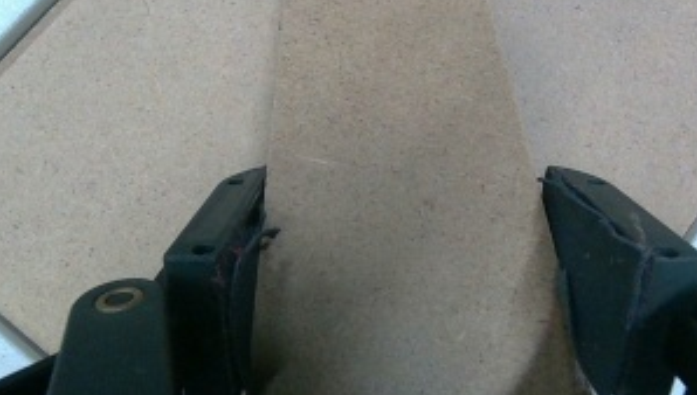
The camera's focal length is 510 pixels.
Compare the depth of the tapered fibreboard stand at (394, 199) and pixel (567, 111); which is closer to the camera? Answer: tapered fibreboard stand at (394, 199)
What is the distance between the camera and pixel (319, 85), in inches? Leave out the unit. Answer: 4.0
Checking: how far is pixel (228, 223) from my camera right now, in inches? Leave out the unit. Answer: 3.2
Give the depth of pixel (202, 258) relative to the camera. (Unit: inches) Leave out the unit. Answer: 2.8
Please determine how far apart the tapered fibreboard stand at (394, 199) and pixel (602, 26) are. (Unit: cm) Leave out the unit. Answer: 8.7
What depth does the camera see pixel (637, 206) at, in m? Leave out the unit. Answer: 0.082
